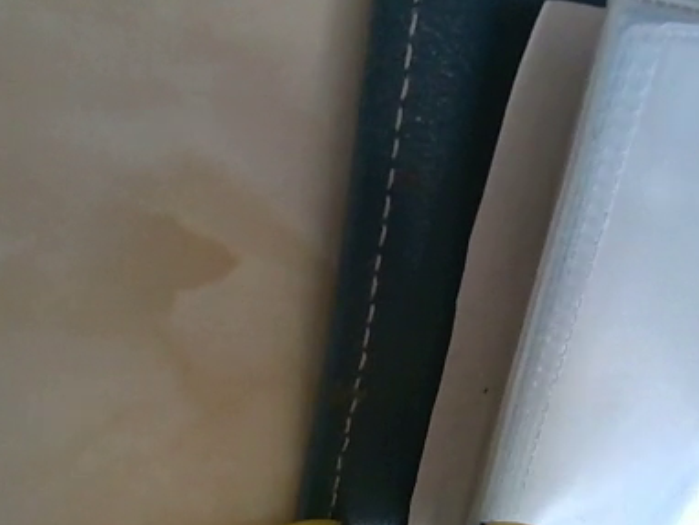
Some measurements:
### If you measured straight from the spot at pixel (310, 344) to the spot at pixel (505, 469) with a ruler, what would you get, in inches? Return JSON.
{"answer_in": 1}

### So how far away from us is the spot at pixel (441, 172) in this picture, in inches? Return JSON.
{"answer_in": 3}

### Find the distance between the spot at pixel (310, 344) and the camera. [inches] Return JSON.
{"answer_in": 3}

